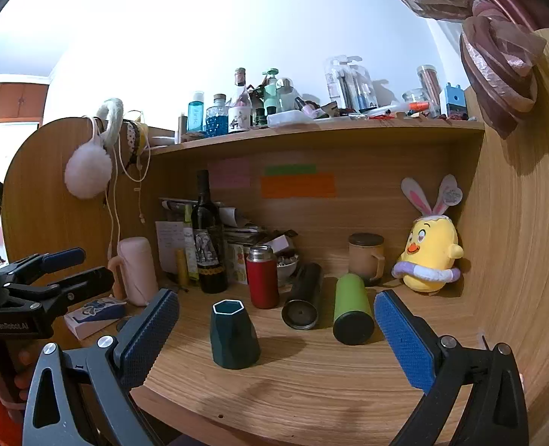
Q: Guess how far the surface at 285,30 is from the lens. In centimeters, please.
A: 55.6
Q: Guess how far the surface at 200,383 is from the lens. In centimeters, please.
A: 25.0
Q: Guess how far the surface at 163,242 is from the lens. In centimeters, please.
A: 59.3
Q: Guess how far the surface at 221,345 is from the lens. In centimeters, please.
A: 28.1
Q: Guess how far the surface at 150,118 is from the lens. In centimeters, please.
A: 77.5
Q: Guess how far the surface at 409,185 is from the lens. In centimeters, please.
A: 50.6
